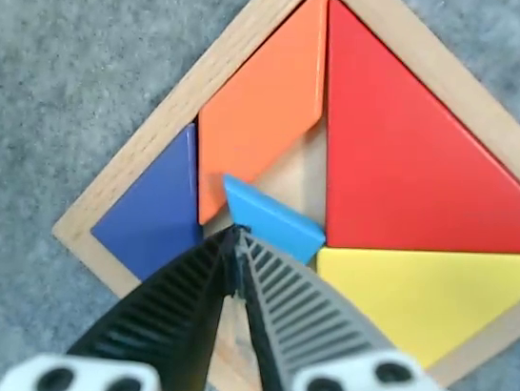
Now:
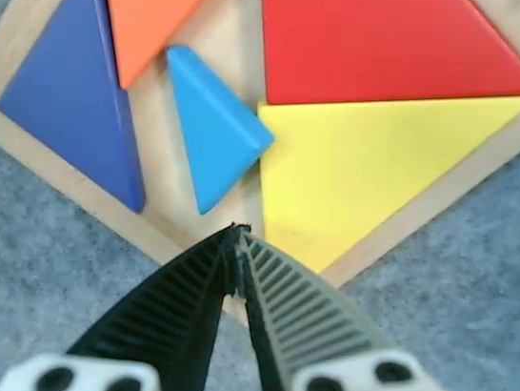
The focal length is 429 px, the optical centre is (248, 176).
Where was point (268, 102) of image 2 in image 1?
[327, 244]
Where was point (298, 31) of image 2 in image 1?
[356, 188]
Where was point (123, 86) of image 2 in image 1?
[200, 222]
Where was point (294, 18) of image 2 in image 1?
[353, 177]
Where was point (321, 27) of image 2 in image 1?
[376, 185]
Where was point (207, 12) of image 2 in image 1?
[277, 166]
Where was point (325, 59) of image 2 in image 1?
[379, 212]
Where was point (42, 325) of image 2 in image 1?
out of view
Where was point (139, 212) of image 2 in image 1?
hidden
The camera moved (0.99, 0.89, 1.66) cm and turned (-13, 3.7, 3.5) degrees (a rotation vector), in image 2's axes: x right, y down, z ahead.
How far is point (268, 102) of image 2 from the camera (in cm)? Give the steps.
Match in image 1: (327, 244)
Lens distortion: small
Corrected for the turn = (327, 244) rotated by (13, -3.7, -3.5) degrees = (299, 142)
Disparity in y = 142 - 102 = 40 px
Pixels from centre = 142 - 176 = -34 px
Depth = (focal length * move down - pixels from centre * move ahead) / disparity = (429 * 0.89 - (-34) * 1.66) / 40 = (381.81 - (-56.44)) / 40 = 438.25 / 40 = 11.0 cm
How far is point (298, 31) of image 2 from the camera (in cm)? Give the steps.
Match in image 1: (356, 188)
Lens distortion: small
Corrected for the turn = (356, 188) rotated by (13, -3.7, -3.5) degrees = (326, 84)
Disparity in y = 84 - 31 = 53 px
Pixels from centre = 84 - 176 = -92 px
Depth = (focal length * move down - pixels from centre * move ahead) / disparity = (429 * 0.89 - (-92) * 1.66) / 53 = (381.81 - (-152.72)) / 53 = 534.53 / 53 = 10.1 cm
